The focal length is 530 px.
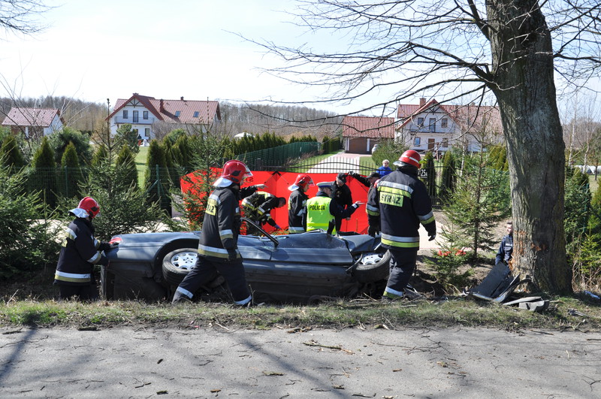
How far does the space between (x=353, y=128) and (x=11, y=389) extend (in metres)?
4.69

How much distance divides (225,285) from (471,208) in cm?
515

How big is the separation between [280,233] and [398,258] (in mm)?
4425

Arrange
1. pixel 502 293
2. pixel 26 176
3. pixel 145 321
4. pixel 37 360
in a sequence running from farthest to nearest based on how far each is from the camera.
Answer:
pixel 26 176
pixel 502 293
pixel 145 321
pixel 37 360

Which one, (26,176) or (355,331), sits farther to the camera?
(26,176)

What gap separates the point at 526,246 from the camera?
20.5 ft

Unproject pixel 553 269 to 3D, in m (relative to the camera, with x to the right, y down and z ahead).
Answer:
(2.97, 0.82, 6.20)

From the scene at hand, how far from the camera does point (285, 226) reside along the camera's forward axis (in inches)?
474

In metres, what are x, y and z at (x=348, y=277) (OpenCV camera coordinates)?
(0.57, 0.94, 6.33)

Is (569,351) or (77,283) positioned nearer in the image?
(569,351)

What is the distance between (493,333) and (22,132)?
2160cm

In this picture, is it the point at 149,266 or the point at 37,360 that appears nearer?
the point at 37,360

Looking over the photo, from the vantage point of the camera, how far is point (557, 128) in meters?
6.12

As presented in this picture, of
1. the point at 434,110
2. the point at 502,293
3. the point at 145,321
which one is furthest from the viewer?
the point at 434,110

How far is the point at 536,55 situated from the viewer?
20.0 ft

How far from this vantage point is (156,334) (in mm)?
4383

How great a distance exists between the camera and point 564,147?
6.34m

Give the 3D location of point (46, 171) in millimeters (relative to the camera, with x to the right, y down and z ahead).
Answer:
(-7628, -834, 15805)

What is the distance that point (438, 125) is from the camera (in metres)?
7.61

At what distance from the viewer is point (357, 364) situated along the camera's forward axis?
3.95 metres

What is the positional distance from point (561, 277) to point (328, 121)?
335 cm

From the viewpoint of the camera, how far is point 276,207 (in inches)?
299

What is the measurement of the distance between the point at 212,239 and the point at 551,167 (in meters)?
3.96
